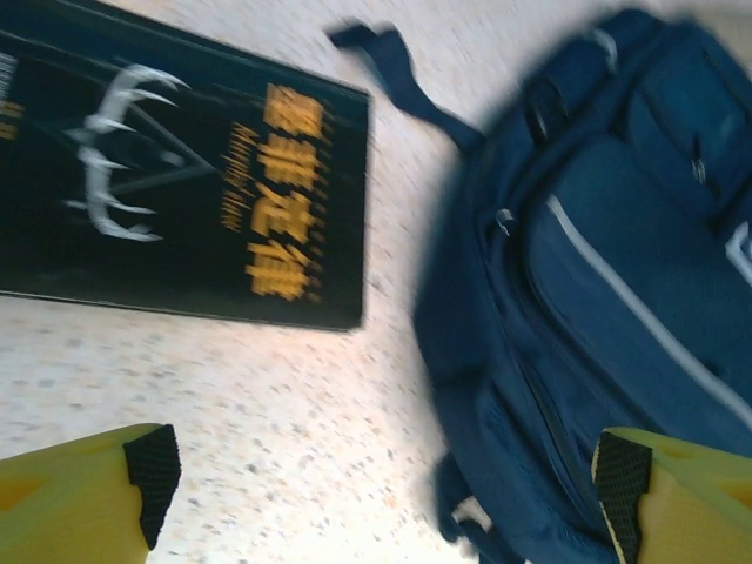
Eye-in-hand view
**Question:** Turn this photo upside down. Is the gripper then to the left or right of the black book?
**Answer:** left

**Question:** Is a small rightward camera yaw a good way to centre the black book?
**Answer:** no

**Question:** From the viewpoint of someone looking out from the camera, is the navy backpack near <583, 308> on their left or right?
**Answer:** right

